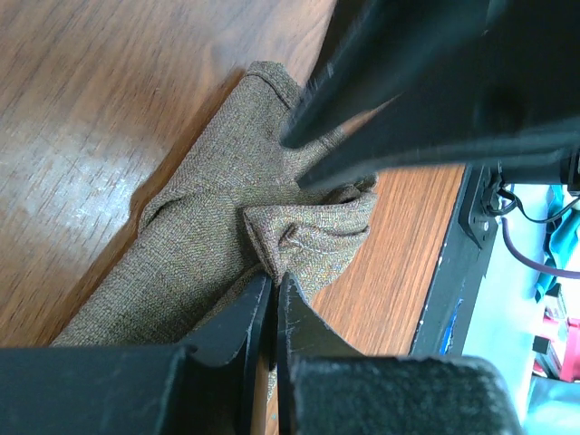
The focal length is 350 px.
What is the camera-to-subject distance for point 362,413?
3.0 centimetres

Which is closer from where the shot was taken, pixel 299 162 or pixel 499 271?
pixel 299 162

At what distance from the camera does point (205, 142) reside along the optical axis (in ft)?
0.408

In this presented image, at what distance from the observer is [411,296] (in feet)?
0.923

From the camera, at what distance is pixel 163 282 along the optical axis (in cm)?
11.6

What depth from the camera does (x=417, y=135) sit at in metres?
0.069

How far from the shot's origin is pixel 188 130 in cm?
12.9

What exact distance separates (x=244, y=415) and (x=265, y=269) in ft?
0.245

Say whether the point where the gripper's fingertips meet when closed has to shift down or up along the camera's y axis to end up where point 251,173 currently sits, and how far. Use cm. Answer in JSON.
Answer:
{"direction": "up", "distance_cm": 4.2}

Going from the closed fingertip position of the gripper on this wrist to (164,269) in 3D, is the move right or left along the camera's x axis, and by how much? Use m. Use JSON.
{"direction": "left", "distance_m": 0.035}

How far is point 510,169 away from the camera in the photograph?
1.155ft

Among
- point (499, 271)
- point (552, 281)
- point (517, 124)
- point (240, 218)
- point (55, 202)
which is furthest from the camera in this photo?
point (552, 281)

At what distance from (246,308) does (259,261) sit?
4.6 cm

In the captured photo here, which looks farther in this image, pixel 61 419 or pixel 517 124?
pixel 517 124

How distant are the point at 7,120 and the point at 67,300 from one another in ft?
0.175

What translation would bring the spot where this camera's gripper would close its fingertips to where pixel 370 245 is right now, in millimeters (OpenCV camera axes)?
(56, -8, 80)

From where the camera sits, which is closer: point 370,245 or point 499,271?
point 370,245

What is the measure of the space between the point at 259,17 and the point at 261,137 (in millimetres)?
54

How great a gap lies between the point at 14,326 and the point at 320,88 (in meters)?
0.107

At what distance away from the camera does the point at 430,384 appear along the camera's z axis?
32mm

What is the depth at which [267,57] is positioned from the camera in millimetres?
153

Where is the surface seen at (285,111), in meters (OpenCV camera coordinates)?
(-0.004, -0.045, 0.144)

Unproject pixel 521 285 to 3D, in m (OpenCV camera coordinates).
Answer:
(0.355, 0.102, 0.550)

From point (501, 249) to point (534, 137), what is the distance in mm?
453

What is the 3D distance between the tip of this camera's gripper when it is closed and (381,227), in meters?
0.112

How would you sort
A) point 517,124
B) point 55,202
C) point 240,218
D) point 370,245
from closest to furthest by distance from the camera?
point 517,124 → point 55,202 → point 240,218 → point 370,245

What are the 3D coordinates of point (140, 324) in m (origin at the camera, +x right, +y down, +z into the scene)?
(-0.049, 0.033, 0.112)
